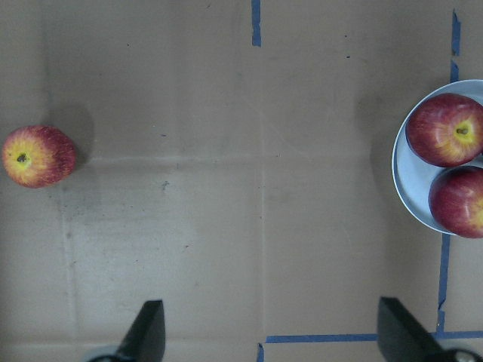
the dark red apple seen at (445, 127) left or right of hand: Right.
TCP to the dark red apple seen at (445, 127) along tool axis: 203 millimeters.
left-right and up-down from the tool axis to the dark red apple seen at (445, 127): Right by 189 millimeters, up by 92 millimeters.
